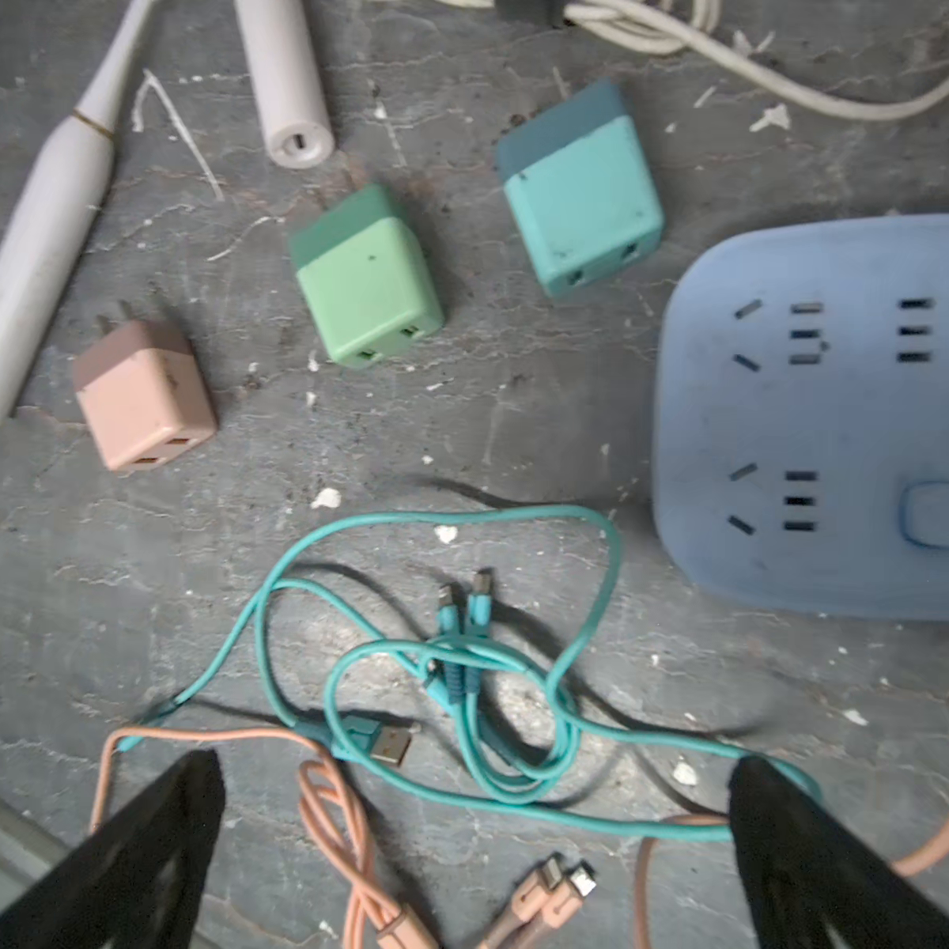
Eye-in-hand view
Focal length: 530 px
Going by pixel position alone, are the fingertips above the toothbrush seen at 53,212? no
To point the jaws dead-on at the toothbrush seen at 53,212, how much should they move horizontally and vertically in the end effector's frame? left: 7.1 inches / up: 3.2 inches
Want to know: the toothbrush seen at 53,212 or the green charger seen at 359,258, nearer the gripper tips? green charger
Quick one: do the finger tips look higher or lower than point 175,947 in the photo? higher
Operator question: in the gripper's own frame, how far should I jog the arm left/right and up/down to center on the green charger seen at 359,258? left: 1.7 inches / up: 2.7 inches
